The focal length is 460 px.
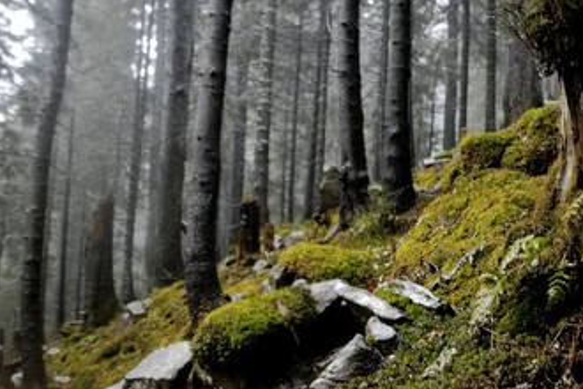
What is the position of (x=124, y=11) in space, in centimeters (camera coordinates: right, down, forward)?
(-823, -937, 2464)

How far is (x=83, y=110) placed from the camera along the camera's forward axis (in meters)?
29.5

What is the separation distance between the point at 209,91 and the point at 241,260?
14.2ft

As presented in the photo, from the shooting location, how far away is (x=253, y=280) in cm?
697

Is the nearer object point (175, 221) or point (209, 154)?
point (209, 154)

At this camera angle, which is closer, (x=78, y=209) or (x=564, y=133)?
(x=564, y=133)

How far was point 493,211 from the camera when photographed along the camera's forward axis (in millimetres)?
3835

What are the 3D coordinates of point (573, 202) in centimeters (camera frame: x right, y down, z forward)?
(164, 5, 244)

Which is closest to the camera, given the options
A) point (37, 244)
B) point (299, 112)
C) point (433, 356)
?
point (433, 356)

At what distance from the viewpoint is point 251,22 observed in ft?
58.5

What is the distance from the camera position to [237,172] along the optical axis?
1600cm

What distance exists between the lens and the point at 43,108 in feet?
32.9

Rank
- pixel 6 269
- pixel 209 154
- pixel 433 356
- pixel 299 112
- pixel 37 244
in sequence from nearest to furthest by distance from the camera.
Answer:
pixel 433 356 → pixel 209 154 → pixel 37 244 → pixel 299 112 → pixel 6 269

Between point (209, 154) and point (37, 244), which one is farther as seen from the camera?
point (37, 244)

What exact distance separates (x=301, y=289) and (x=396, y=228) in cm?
240

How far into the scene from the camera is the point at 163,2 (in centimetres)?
2167

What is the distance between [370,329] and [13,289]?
33.9 m

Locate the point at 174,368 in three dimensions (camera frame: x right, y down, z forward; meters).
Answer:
(-0.89, 1.38, 3.89)

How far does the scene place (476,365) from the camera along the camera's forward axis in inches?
92.3

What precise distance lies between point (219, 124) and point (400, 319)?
3386 millimetres

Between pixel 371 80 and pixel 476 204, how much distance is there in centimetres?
2204

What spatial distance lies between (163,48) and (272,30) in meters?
10.8

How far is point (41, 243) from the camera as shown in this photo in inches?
364
